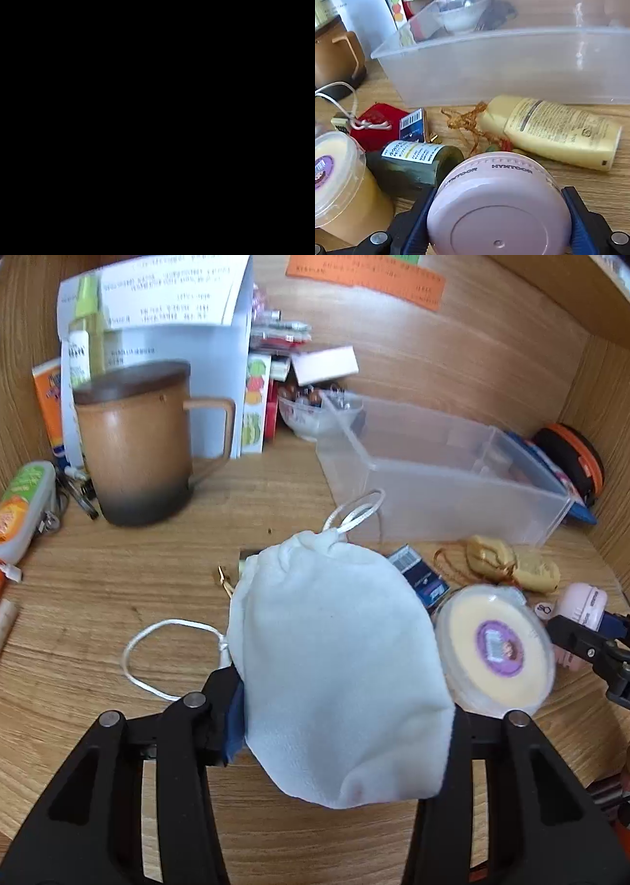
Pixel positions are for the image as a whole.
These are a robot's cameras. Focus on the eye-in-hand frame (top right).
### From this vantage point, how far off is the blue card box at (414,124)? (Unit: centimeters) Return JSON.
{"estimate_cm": 20.9}

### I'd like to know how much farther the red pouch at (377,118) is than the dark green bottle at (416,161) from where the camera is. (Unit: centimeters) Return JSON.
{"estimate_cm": 8.7}

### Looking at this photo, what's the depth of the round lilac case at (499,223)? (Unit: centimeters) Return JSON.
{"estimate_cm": 8.6}

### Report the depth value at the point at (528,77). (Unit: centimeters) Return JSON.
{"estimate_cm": 18.5}

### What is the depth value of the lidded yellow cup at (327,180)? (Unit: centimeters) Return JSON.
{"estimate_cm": 11.9}

